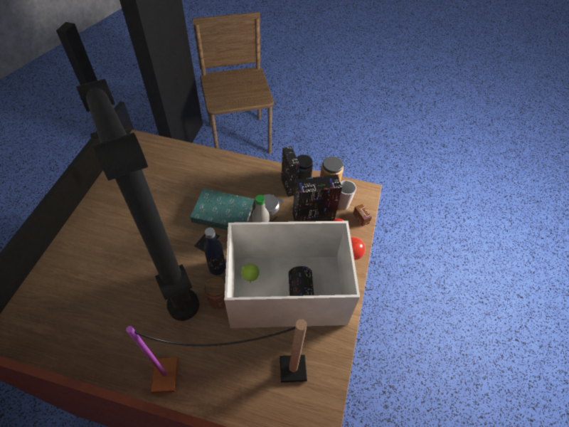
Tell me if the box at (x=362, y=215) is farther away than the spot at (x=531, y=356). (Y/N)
N
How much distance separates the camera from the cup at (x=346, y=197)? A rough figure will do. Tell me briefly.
Maybe 1.5 metres.
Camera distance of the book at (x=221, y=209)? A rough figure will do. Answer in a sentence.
It's about 1.5 metres away.
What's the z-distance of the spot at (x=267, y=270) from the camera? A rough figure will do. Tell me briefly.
About 1.4 metres from the camera.
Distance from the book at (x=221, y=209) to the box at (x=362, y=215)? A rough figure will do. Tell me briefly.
Estimated: 0.5 metres.
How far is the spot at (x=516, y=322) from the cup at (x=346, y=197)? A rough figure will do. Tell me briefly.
Best guess: 1.5 metres.
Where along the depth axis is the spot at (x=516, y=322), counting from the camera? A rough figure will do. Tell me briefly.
2.3 metres, roughly.
